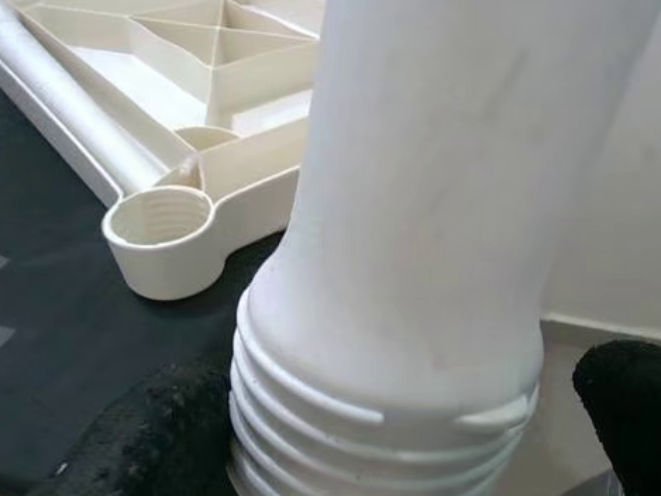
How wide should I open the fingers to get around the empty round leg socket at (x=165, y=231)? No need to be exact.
5 cm
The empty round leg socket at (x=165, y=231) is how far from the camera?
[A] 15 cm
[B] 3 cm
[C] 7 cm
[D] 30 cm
D
